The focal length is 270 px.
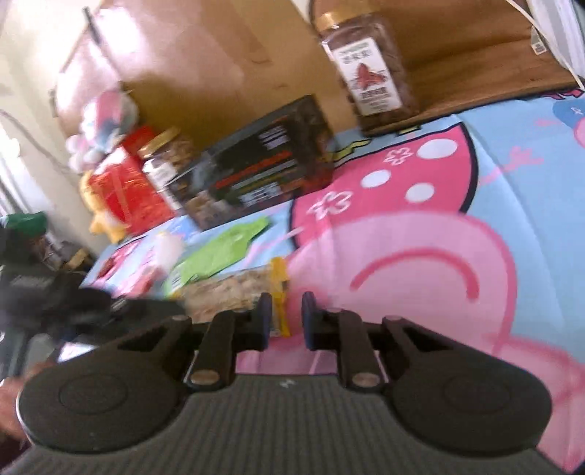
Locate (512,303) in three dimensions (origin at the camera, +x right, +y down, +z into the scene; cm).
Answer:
(10.8, 3.3, 9.4)

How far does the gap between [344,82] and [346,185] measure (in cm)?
16.0

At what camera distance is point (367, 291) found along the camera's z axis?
5.98 inches

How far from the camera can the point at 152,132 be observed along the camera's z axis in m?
0.504

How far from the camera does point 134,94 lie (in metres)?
0.490

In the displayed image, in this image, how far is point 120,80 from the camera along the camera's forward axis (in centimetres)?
46.8

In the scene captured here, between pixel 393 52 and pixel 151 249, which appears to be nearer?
pixel 393 52

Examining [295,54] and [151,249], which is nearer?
[295,54]

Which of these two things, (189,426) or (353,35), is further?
(353,35)

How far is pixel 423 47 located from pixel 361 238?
0.338 meters

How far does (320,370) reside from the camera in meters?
0.131

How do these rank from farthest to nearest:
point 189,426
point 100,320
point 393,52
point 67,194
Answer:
point 67,194
point 393,52
point 100,320
point 189,426

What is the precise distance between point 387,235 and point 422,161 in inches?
3.64

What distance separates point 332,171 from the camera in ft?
0.951

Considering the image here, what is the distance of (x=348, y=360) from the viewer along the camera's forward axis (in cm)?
6.5

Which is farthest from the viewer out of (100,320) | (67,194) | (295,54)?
(67,194)

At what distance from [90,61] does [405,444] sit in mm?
792

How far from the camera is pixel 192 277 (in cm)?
26.8

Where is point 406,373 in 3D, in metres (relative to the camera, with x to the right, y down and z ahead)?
(0.028, 0.033, 0.054)

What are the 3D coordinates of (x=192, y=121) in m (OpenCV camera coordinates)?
(-0.201, -0.240, 0.518)

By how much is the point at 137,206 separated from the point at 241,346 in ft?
1.827

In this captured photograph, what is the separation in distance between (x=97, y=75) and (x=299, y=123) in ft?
1.965

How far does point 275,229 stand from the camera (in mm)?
260
